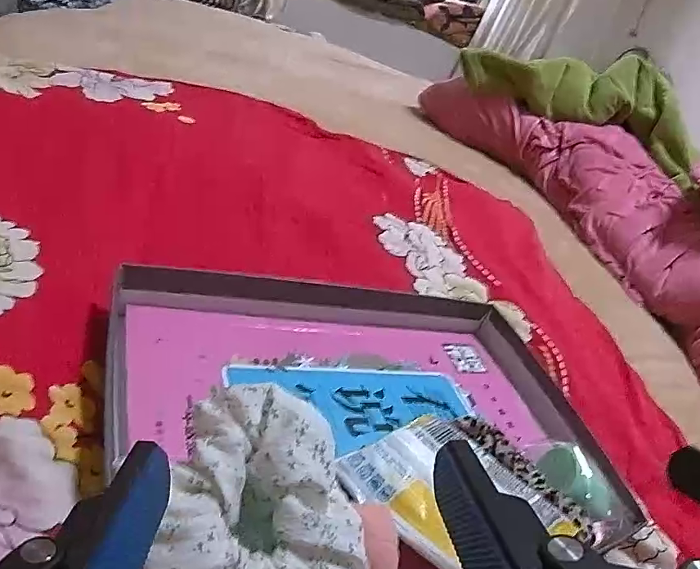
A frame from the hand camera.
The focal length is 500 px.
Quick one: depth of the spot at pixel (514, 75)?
40.3 in

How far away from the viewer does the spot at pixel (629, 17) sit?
111.3 in

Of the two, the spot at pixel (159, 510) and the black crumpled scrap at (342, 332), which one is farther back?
black crumpled scrap not visible

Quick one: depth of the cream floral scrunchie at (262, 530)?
6.3 in

